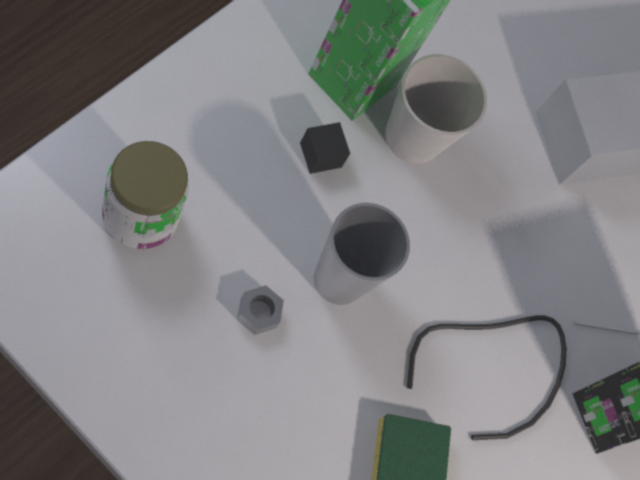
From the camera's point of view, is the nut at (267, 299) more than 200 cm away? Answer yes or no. No.
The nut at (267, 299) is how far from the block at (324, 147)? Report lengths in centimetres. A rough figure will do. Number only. 16
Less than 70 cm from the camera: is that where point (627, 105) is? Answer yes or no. No.
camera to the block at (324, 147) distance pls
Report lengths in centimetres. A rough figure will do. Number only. 107
